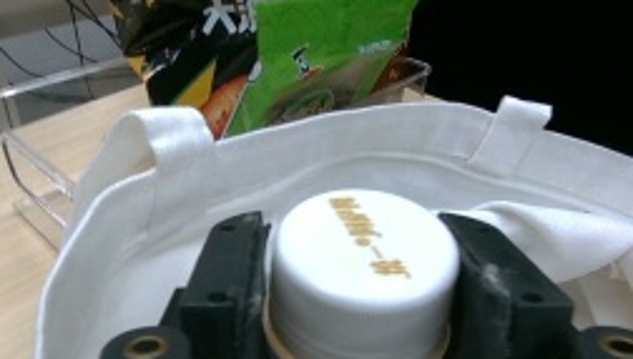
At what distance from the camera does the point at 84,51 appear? Approximately 208.0 cm.
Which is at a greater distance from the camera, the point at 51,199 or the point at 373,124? The point at 51,199.
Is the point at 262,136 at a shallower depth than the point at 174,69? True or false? True.
